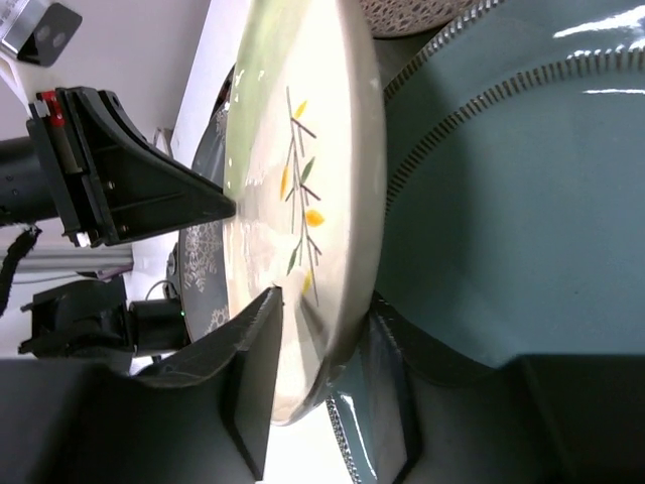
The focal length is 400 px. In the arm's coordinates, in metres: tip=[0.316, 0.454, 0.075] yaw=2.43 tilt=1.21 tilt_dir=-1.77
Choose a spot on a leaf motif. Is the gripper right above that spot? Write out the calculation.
Leaf motif: at (314, 219)
Spot straight below the gripper: (398, 293)
Offset right in the image ≈ 0.008 m (measured parallel to the ground, though from here the point appears left of the landing spot)
Offset up in the image ≈ 0.027 m
Image right, in the arm's axes = (cos(yaw), sin(yaw)) = (cos(2.43), sin(2.43)) = (-0.757, 0.653)
Image up, in the arm's axes = (-sin(yaw), cos(yaw)) = (-0.653, -0.757)
Move = offset right * image right + offset up * image up = 0.008 * (-0.757, 0.653) + 0.027 * (-0.653, -0.757) = (-0.024, -0.015) m
Goal = tip + move = (0.316, 0.454) + (-0.024, -0.015) = (0.292, 0.439) m
Distance to move = sqrt((-0.024)^2 + (-0.015)^2) = 0.028 m
Lined up (within 0.02 m)? 0.028 >= 0.02, so no
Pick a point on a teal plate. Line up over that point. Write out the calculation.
Teal plate: at (514, 256)
Spot straight below the gripper: (398, 293)
Offset right in the image ≈ 0.053 m
Offset up in the image ≈ 0.012 m
Image right, in the arm's axes = (cos(yaw), sin(yaw)) = (cos(2.43), sin(2.43)) = (-0.757, 0.653)
Image up, in the arm's axes = (-sin(yaw), cos(yaw)) = (-0.653, -0.757)
Move = offset right * image right + offset up * image up = 0.053 * (-0.757, 0.653) + 0.012 * (-0.653, -0.757) = (-0.048, 0.026) m
Goal = tip + move = (0.316, 0.454) + (-0.048, 0.026) = (0.268, 0.480) m
Distance to move = sqrt((-0.048)^2 + 0.026^2) = 0.055 m
Lined up before moving (within 0.02 m)? 0.055 >= 0.02, so no
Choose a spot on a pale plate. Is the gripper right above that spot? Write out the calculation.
Pale plate: at (305, 166)
Spot straight below the gripper: (398, 293)
Offset right in the image ≈ -0.003 m
Offset up in the image ≈ 0.049 m
Image right, in the arm's axes = (cos(yaw), sin(yaw)) = (cos(2.43), sin(2.43)) = (-0.757, 0.653)
Image up, in the arm's axes = (-sin(yaw), cos(yaw)) = (-0.653, -0.757)
Move = offset right * image right + offset up * image up = -0.003 * (-0.757, 0.653) + 0.049 * (-0.653, -0.757) = (-0.030, -0.039) m
Goal = tip + move = (0.316, 0.454) + (-0.030, -0.039) = (0.286, 0.415) m
Distance to move = sqrt((-0.030)^2 + (-0.039)^2) = 0.049 m
Lined up (within 0.02 m)? 0.049 >= 0.02, so no
